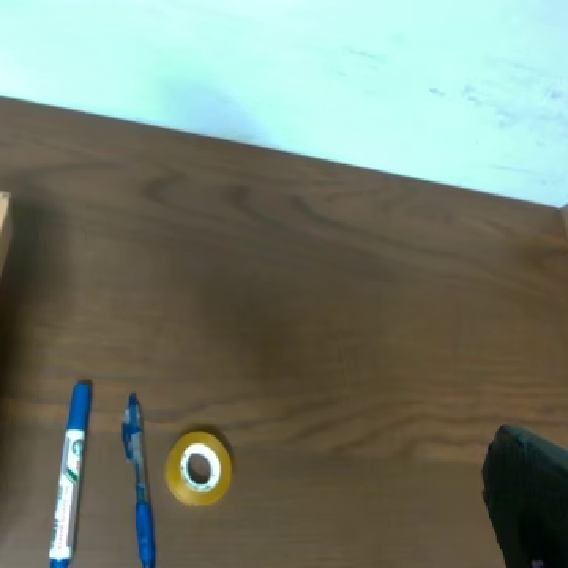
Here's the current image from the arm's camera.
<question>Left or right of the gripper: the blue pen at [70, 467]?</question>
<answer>left</answer>
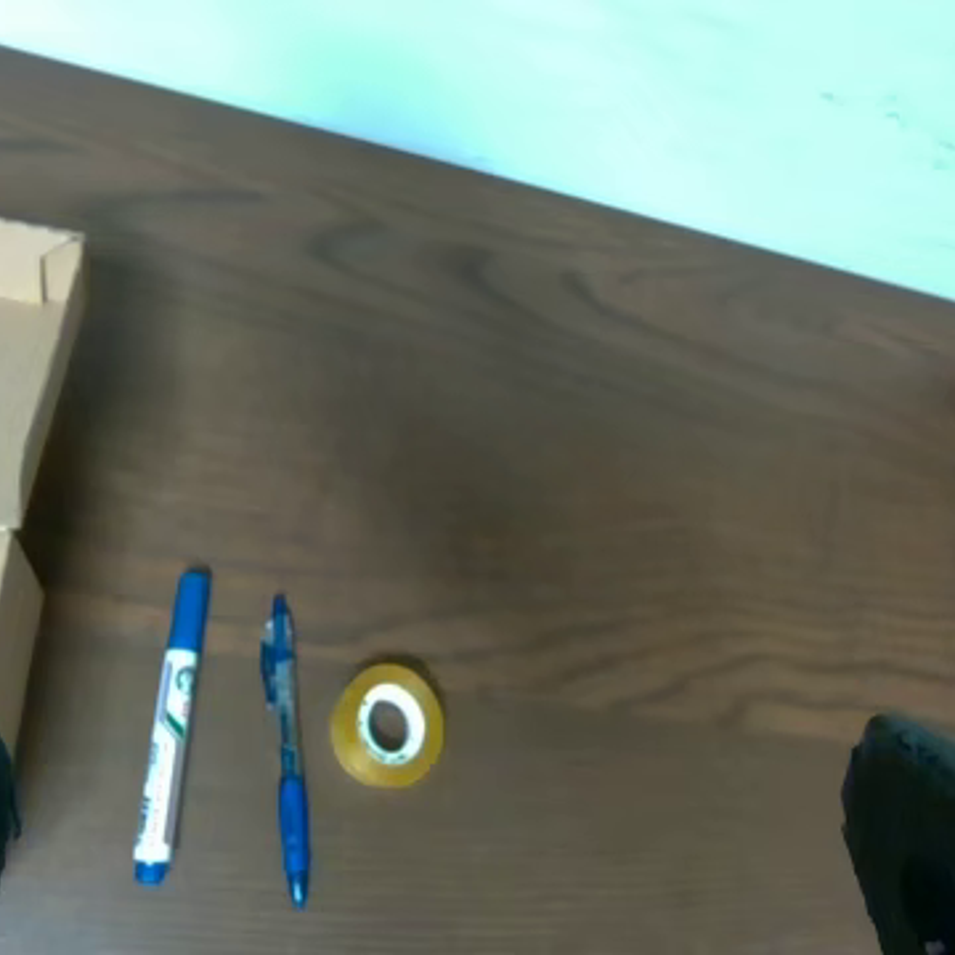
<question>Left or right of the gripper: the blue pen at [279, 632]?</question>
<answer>left</answer>
